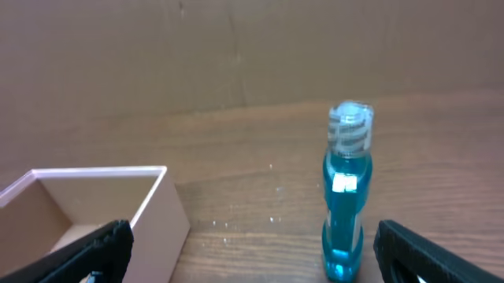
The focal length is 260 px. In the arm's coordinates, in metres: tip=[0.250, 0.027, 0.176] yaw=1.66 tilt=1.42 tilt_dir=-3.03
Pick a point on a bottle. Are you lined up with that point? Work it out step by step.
Bottle: at (347, 167)
Going straight down, the gripper lands: below the picture
Gap right in the picture ≈ 0.069 m
Gap up in the picture ≈ 0.093 m
Picture right, in the arm's axes = (cos(yaw), sin(yaw)) = (cos(1.66), sin(1.66)) = (-0.089, 0.996)
Picture up, in the arm's axes = (-sin(yaw), cos(yaw)) = (-0.996, -0.089)
Move = gap right × picture right + gap up × picture up = 0.069 × (-0.089, 0.996) + 0.093 × (-0.996, -0.089) = (-0.099, 0.060) m
New position = tip + move = (0.250, 0.027) + (-0.099, 0.060) = (0.151, 0.087) m
Distance to move = √((-0.099)² + 0.060²) = 0.116 m
Lined up (within 0.02 m)? 0.116 ≥ 0.02, so no
